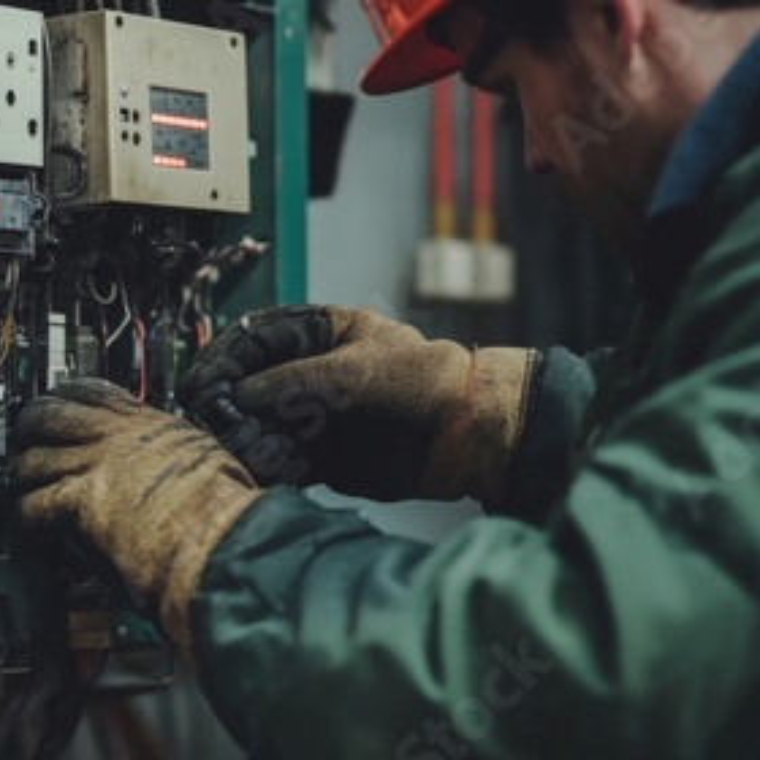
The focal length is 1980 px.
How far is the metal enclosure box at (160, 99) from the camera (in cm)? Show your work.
Edges: (148, 16), (148, 206)
Real span: about 20.7 cm
Span in the image = 206 - 16 = 190 px
Distance = focal length * real span / span in the image = 1980 * 20.7 / 190 = 215.7 cm
